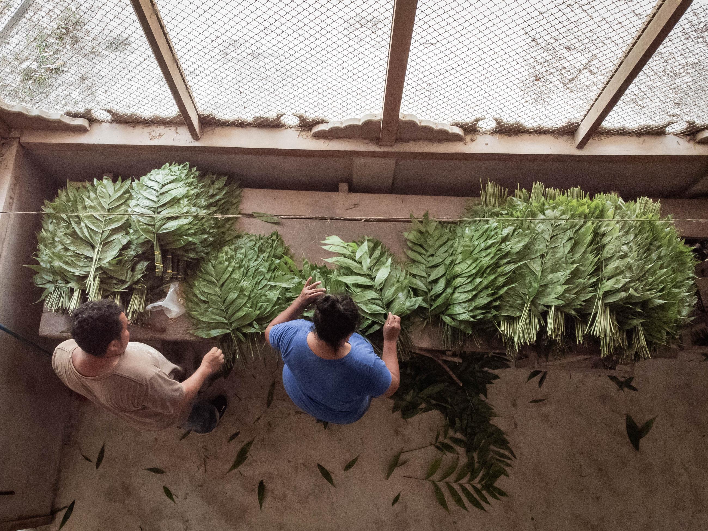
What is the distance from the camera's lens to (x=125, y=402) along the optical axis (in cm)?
179

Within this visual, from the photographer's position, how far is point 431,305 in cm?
212

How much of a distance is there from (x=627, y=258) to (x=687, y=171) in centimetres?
106

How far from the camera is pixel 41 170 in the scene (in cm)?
264

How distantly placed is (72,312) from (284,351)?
1.11 metres

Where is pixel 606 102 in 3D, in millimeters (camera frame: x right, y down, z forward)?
(1215, -783, 2156)

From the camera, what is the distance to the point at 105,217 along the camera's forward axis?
218 cm

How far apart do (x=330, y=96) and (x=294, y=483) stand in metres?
2.19

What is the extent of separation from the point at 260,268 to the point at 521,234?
127 centimetres

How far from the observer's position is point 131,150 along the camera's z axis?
2.46 metres

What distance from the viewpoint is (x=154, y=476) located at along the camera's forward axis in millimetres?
2654

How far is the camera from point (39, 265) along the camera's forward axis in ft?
7.41

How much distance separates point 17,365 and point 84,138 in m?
1.27

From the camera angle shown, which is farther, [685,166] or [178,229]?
[685,166]

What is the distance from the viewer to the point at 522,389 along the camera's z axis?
2850 millimetres

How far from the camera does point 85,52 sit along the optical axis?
6.88ft

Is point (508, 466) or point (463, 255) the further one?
point (508, 466)

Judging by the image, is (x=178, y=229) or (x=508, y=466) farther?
(x=508, y=466)

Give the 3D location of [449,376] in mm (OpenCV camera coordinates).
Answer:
(572, 661, 2668)

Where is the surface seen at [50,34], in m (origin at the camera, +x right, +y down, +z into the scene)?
(-1.38, -1.05, 2.03)

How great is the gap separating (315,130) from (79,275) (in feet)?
4.48
